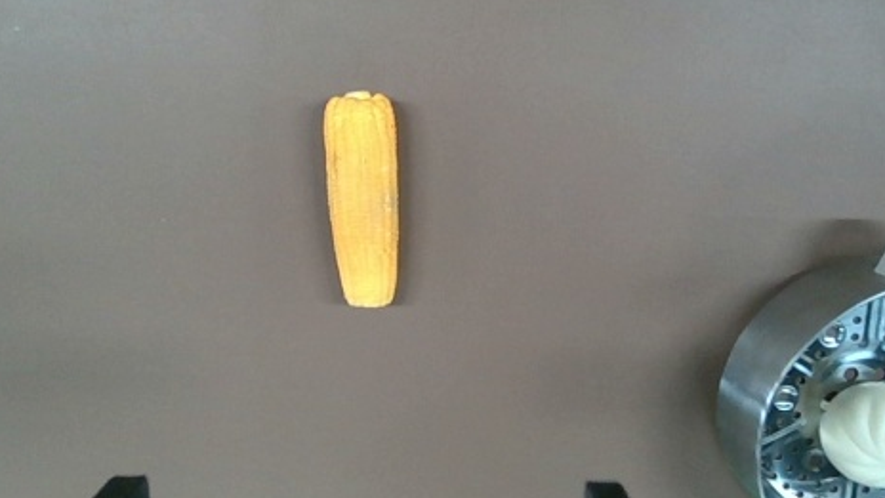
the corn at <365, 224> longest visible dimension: 15.7cm
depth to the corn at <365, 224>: 52.6cm
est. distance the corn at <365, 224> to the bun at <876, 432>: 40.6cm
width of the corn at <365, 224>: 5.2cm
